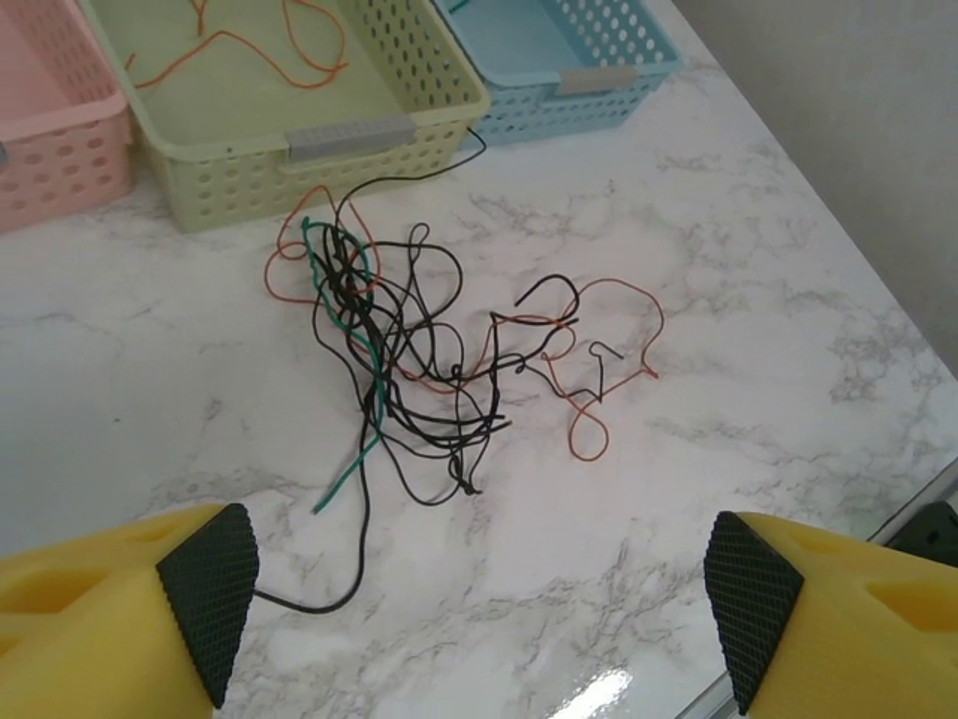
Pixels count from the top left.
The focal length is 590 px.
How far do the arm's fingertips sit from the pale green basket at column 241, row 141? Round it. About 28 cm
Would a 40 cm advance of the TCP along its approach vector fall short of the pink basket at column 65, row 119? No
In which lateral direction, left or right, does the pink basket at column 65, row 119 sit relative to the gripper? Left
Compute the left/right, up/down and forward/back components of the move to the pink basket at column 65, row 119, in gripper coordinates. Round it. 20 cm to the left; 4 cm up; 22 cm forward
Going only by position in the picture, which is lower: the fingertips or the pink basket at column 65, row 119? The fingertips
